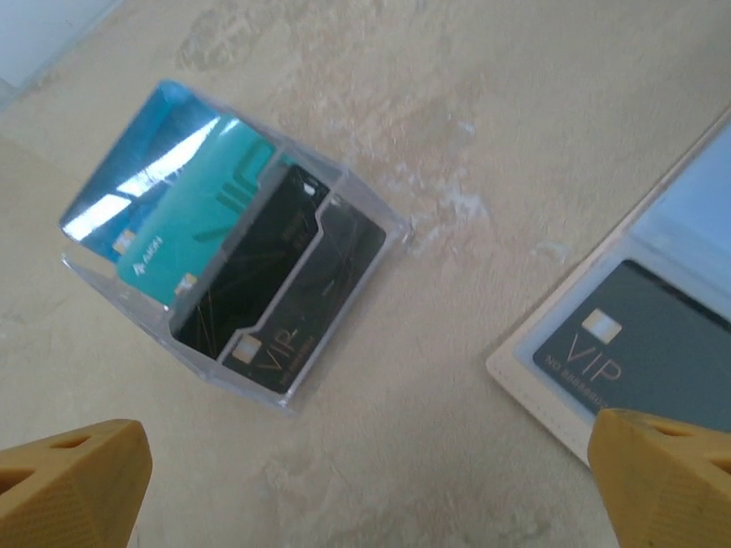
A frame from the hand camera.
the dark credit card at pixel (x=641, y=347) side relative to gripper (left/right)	right
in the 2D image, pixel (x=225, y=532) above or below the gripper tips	below
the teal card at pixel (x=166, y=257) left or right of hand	left
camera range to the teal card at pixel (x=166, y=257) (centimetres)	19.4
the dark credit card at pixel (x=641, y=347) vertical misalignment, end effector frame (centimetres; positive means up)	-2.2
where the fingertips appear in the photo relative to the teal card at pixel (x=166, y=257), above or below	below
